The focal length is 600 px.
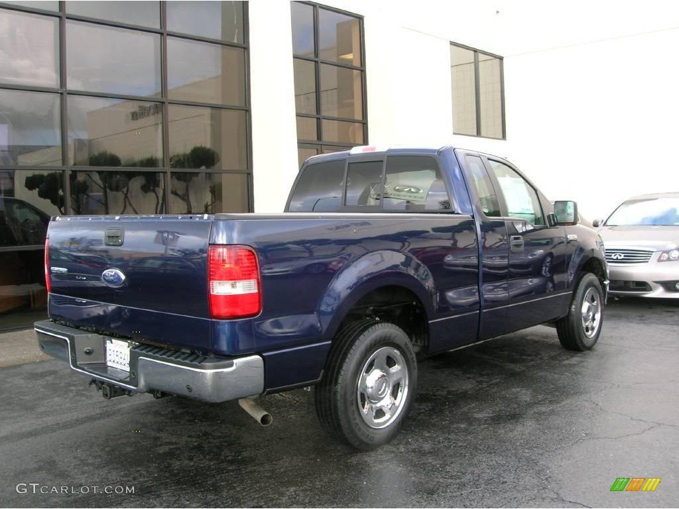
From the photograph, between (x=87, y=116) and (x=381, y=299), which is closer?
(x=381, y=299)

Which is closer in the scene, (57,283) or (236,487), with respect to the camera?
(236,487)

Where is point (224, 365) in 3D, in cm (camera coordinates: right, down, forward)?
(-57, 55, 299)

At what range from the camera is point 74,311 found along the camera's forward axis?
385 centimetres

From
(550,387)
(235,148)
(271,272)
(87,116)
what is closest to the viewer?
(271,272)

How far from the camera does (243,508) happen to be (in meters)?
3.05

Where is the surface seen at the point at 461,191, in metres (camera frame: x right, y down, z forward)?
(0.92, -0.48, 4.53)

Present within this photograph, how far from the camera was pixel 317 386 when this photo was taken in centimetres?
353

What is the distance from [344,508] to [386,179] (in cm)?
265

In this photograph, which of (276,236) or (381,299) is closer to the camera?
(276,236)

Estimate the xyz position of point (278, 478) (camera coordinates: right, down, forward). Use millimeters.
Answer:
(-342, 1265, 3377)

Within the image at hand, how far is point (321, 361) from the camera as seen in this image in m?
3.40

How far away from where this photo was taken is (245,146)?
33.4 feet

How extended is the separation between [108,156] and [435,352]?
6.19 meters

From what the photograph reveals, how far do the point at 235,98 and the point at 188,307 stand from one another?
24.9 feet

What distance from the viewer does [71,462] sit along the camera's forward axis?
3.69 metres

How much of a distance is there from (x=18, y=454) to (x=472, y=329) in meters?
3.20

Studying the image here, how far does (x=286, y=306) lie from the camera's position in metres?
3.17

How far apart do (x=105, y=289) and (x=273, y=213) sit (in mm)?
1177

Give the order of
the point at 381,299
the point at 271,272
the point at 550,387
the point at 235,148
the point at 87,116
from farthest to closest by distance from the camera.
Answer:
1. the point at 235,148
2. the point at 87,116
3. the point at 550,387
4. the point at 381,299
5. the point at 271,272

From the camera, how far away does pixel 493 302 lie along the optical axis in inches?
182

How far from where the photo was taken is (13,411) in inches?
186

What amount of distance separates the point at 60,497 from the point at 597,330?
201 inches
